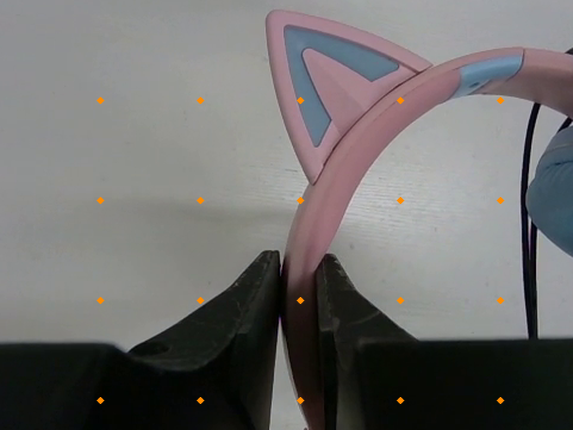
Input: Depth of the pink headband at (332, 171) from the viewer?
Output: 13.0 centimetres
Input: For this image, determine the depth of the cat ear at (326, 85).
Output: 13.5 centimetres
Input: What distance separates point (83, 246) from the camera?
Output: 36.8 centimetres
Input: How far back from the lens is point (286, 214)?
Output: 39.1 centimetres
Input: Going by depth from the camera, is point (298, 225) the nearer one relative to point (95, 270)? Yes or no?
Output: yes
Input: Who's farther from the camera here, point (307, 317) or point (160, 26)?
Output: point (160, 26)
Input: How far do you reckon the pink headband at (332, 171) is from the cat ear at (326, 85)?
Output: 2.6 centimetres
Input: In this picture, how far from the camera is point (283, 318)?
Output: 13.3 centimetres
